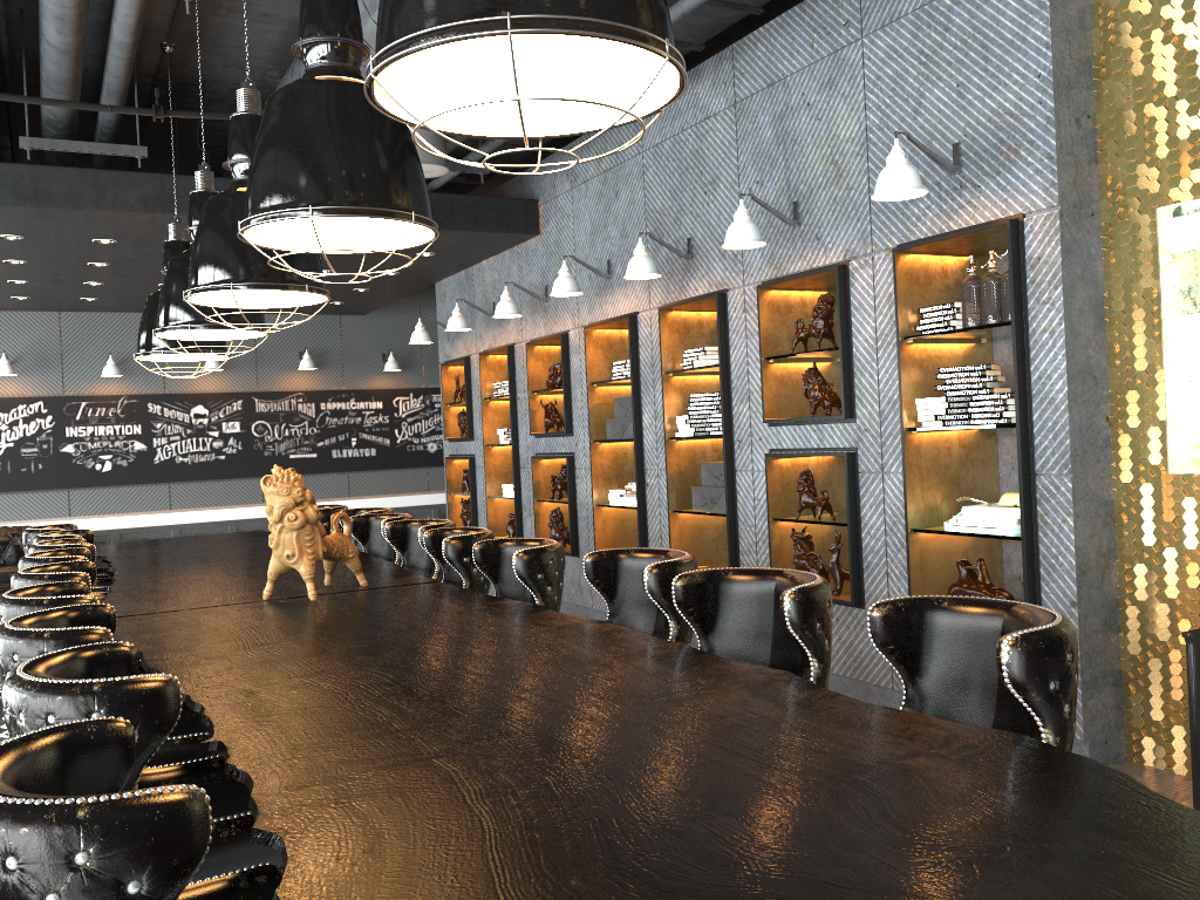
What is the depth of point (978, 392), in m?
4.926
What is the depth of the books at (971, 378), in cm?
493.4
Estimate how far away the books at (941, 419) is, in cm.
500.6
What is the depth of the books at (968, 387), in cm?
492.2
